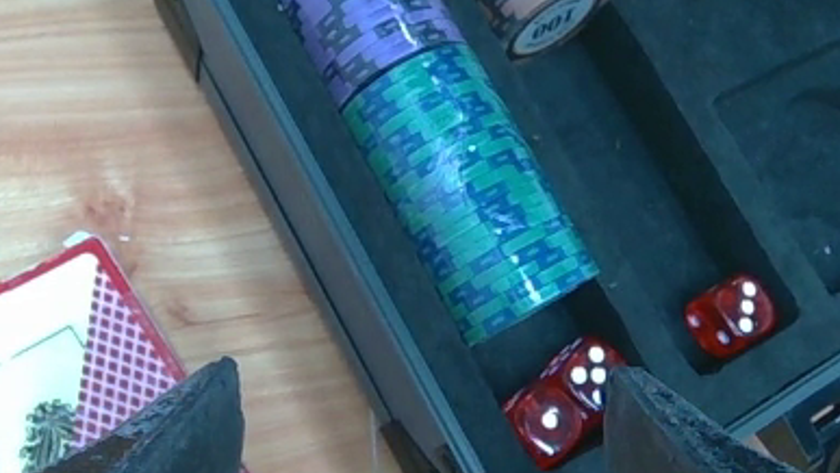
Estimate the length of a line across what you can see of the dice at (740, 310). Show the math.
True size ≈ 2.4 cm
Edge pixels: (695, 337), (770, 294)
Apparent size = √((770 − 695)² + (337 − 294)²) = 86 px
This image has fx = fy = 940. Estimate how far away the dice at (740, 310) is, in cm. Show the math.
Distance from the camera = focal length × true size ÷ apparent size = 940 × 2.4 ÷ 86 = 26.2 cm
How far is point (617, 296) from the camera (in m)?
0.24
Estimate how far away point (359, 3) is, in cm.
23.2
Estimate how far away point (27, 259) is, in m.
0.25
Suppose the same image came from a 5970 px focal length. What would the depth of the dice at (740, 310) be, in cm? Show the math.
Distance from the camera = focal length × true size ÷ apparent size = 5970 × 2.4 ÷ 86 = 166.6 cm
